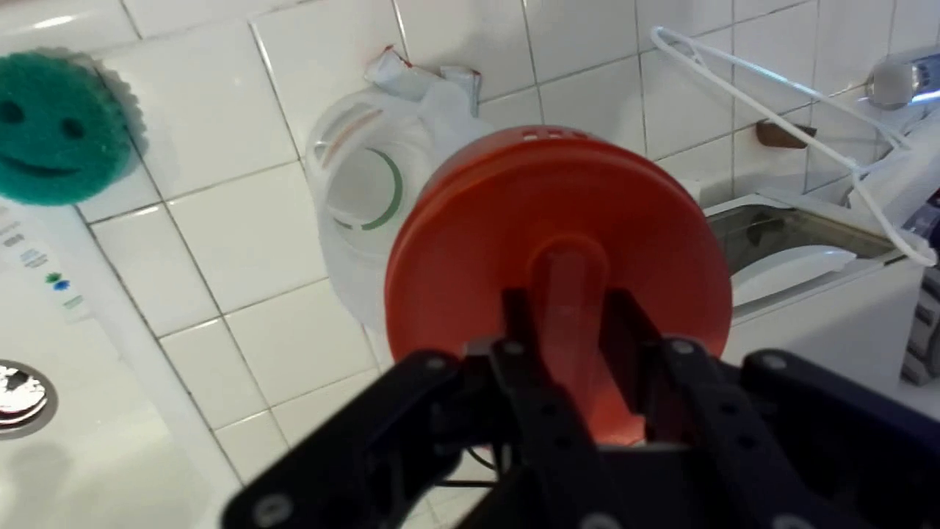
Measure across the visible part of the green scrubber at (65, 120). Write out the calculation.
True size ≈ 9.4 cm
Edges: (65, 60), (65, 203)
Size in the image = 203 − 60 = 143 px
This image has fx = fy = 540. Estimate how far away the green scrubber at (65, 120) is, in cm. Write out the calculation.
Distance = focal length × true size ÷ size in the image = 540 × 9.4 ÷ 143 = 35.5 cm
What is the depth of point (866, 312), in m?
0.466
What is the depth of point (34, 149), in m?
0.356
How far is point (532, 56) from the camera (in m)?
0.485
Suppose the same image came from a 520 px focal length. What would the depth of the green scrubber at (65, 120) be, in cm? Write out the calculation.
Distance = focal length × true size ÷ size in the image = 520 × 9.4 ÷ 143 = 34.2 cm
